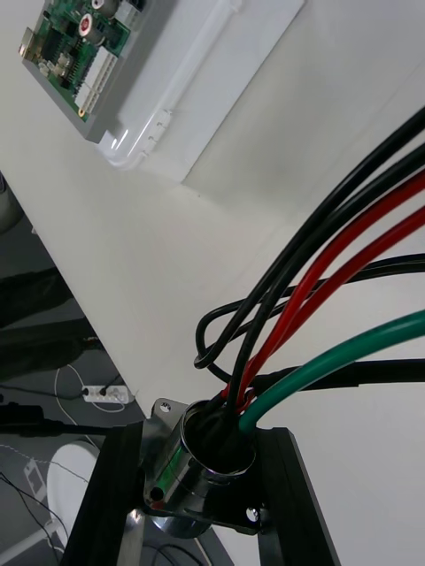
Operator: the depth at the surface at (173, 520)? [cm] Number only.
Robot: 9.3
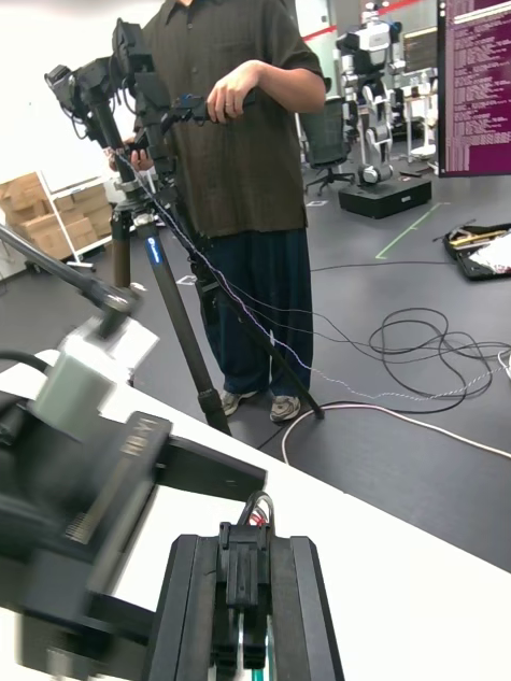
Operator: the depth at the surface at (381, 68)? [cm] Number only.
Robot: 357.8
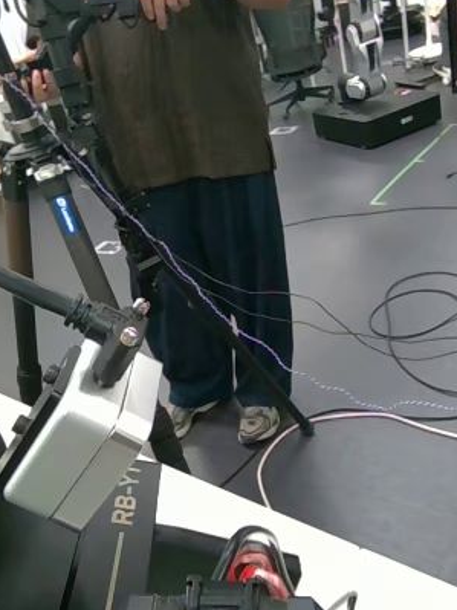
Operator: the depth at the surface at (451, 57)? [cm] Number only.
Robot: 150.8
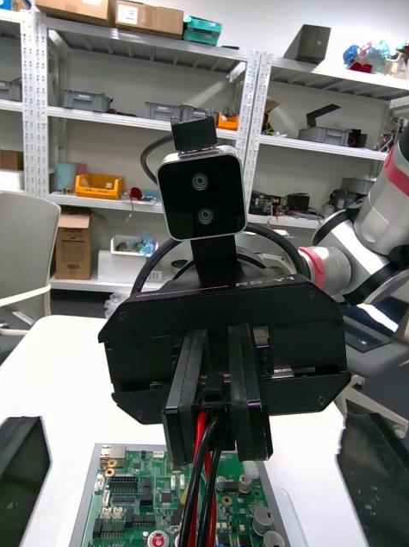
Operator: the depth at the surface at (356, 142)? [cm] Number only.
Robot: 269.6
